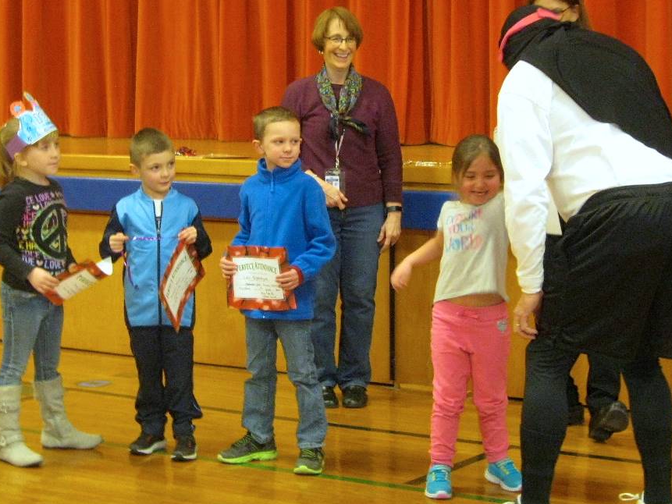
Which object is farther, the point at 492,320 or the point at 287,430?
the point at 287,430

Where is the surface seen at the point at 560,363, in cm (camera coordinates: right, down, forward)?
(54, 27, 337)

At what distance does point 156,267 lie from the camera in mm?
4302

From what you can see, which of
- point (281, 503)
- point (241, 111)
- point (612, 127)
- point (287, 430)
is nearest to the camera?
point (612, 127)

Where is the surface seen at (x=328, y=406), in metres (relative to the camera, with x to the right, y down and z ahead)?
(-0.03, 0.57, 5.07)

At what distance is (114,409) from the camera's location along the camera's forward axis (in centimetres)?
508

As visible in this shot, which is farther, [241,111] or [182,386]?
[241,111]

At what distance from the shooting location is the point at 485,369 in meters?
3.96

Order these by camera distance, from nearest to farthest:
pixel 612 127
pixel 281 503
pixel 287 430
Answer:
pixel 612 127
pixel 281 503
pixel 287 430

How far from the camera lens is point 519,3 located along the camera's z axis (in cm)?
652

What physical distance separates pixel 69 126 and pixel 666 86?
11.9ft

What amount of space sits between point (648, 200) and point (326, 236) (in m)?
1.24

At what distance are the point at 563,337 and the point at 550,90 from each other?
0.59m

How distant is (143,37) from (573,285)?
16.2 ft

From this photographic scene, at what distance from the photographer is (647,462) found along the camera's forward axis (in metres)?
3.43

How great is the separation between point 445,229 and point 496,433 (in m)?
0.60

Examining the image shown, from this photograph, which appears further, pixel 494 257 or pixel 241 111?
pixel 241 111

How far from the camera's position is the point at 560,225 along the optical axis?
3595 millimetres

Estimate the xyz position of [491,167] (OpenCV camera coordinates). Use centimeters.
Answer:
(44, -24, 393)

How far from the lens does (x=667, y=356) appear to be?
10.9ft

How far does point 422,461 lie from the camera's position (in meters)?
4.34

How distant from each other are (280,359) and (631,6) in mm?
2347

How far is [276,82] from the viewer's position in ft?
23.7
